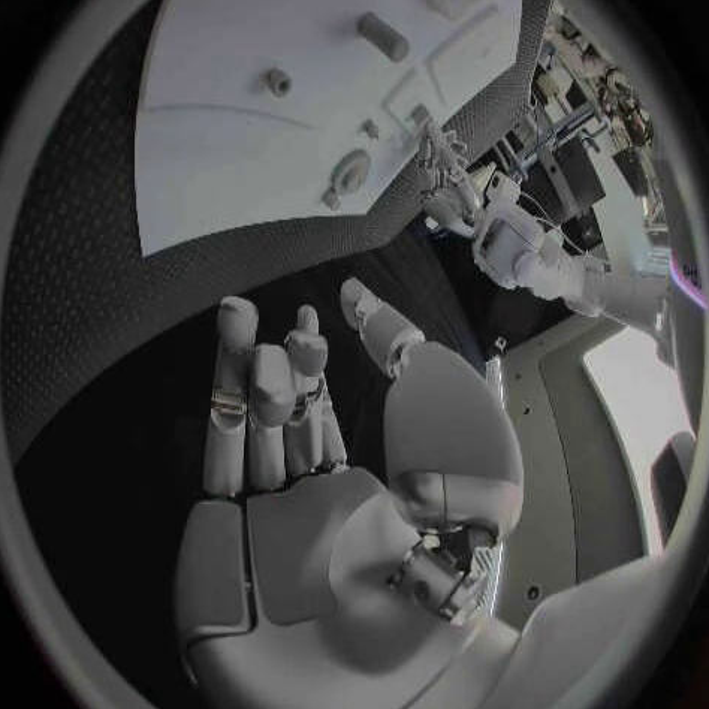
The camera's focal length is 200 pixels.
The scene depth at the point at (217,187) is 0.123 m.
The scene depth at the point at (210,192) is 0.120 m.
Of the point at (397,181) and the point at (319,207), the shallower in depth is the point at (319,207).
From the lens, the point at (380,266) is about 1.358 m away.
Looking through the camera, the point at (222,281) is about 0.237 m away.
The camera is separated from the point at (255,169) by 0.137 m.
In the real scene, the point at (319,207) and the point at (210,192) are separated by 0.175 m, point to point.
